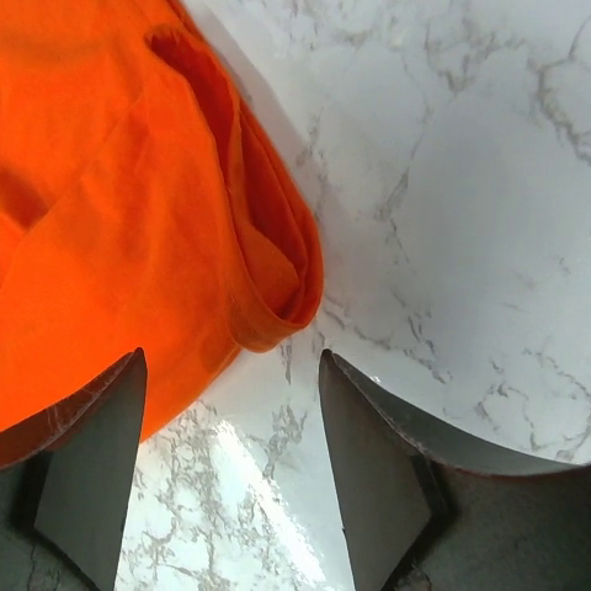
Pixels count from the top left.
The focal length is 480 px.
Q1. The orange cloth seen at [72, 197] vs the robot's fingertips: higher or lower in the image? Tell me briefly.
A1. In the image, the orange cloth seen at [72, 197] appears higher than the robot's fingertips.

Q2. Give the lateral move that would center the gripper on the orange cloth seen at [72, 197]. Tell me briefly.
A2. 7.1cm to the left, roughly.

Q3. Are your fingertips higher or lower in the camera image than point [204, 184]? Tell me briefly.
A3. The fingertips are lower in the camera image.

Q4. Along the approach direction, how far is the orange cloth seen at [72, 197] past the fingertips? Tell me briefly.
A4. 9.2cm ahead.

